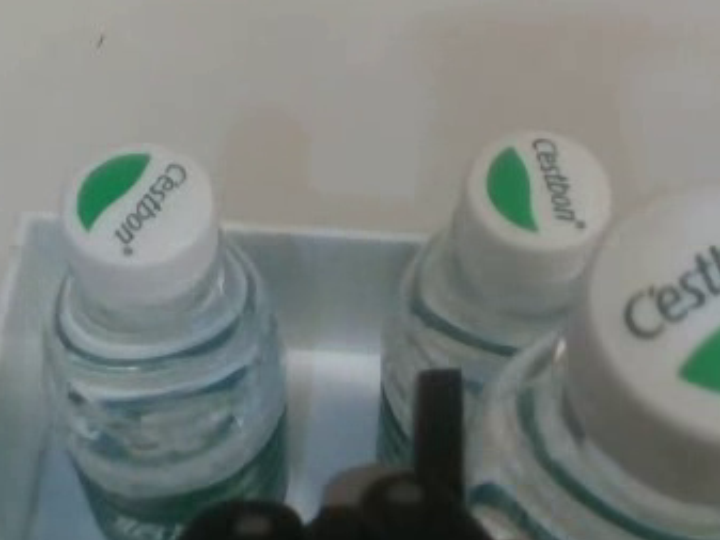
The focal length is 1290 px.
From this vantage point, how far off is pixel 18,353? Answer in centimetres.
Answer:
Roughly 38.6 centimetres from the viewpoint.
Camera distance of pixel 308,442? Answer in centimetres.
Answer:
About 44.0 centimetres.
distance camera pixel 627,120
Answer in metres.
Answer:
Roughly 0.524 metres from the viewpoint.
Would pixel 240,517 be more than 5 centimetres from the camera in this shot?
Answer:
Yes.
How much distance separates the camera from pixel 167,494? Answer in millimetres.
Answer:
330 millimetres.
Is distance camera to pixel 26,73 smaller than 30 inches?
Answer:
Yes.
